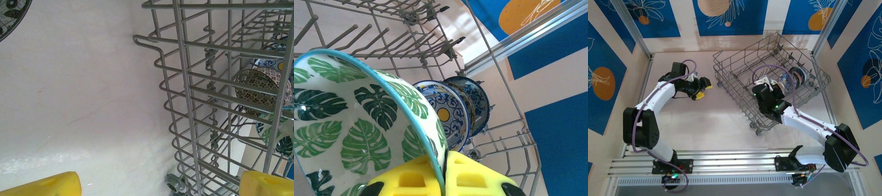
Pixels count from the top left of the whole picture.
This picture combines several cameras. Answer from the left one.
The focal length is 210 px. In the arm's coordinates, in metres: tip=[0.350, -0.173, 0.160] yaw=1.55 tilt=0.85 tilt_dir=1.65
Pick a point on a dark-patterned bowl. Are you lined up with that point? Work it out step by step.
Dark-patterned bowl: at (4, 1)
Going straight down, the gripper lands at: (39, 107)
Error right in the image ~ -0.018 m
Error up in the image ~ 0.080 m
Image right, in the arm's axes = (cos(yaw), sin(yaw)) = (cos(1.55), sin(1.55)) = (0.021, 1.000)
Image up, in the arm's axes = (-sin(yaw), cos(yaw)) = (-1.000, 0.021)
Move = error right * image right + error up * image up = -0.018 * (0.021, 1.000) + 0.080 * (-1.000, 0.021) = (-0.080, -0.016) m
Target = tip + move = (0.350, -0.173) + (-0.080, -0.016) = (0.270, -0.189) m
Length of the move = sqrt((-0.080)**2 + (-0.016)**2) = 0.082 m
Lined up (within 0.02 m)? 0.082 >= 0.02, so no
